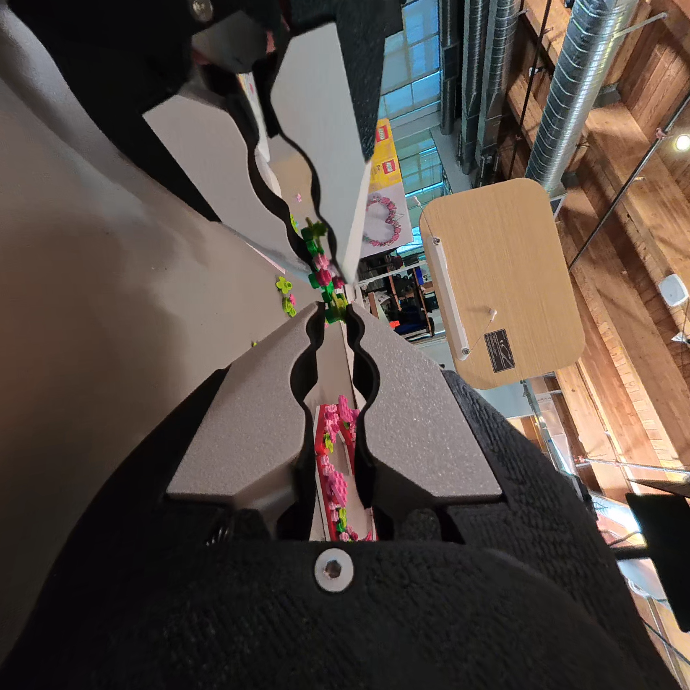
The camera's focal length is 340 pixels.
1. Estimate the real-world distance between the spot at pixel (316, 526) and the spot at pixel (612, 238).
about 5.505 m
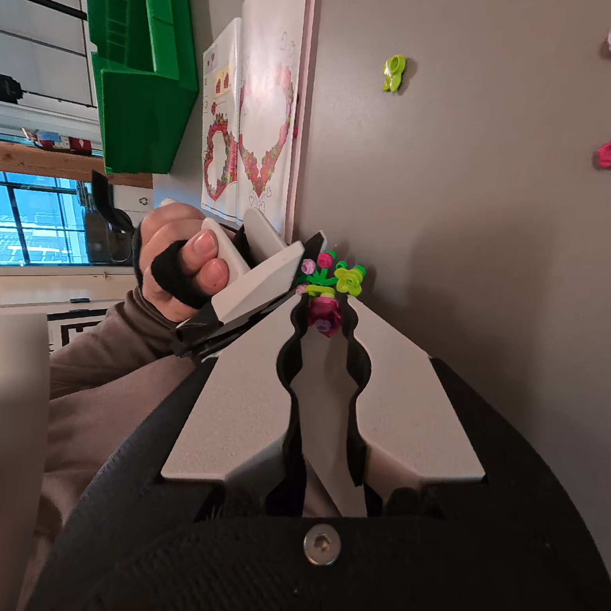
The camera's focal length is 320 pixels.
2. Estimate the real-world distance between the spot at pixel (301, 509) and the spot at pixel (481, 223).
about 0.230 m
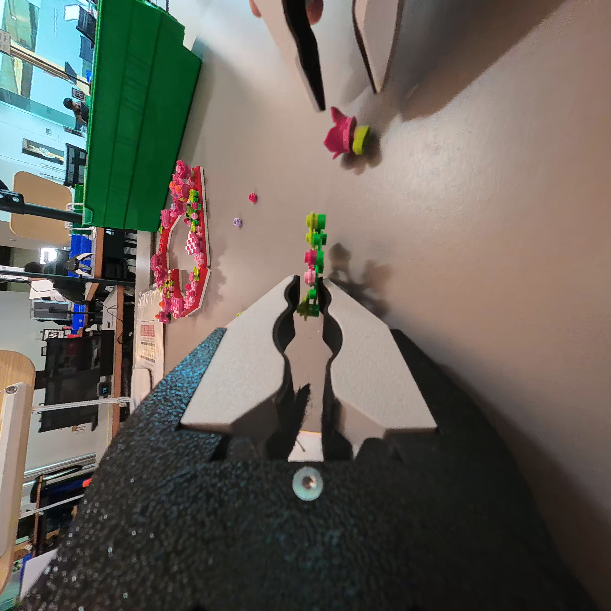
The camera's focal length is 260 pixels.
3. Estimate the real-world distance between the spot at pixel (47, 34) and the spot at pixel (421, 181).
about 7.295 m
